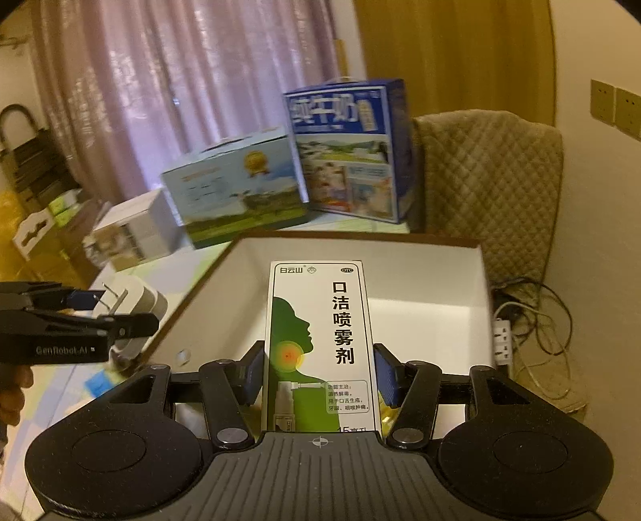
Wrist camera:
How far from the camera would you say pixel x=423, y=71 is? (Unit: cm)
50.5 cm
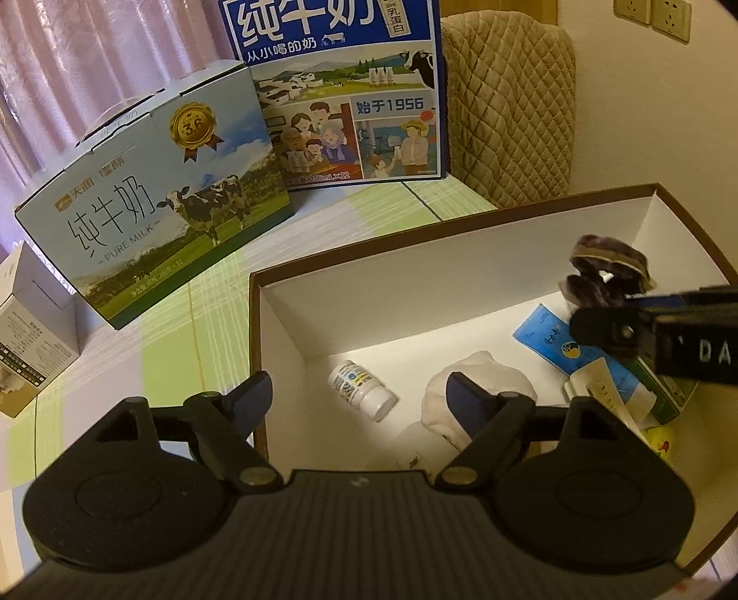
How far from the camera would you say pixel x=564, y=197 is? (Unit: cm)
20.9 cm
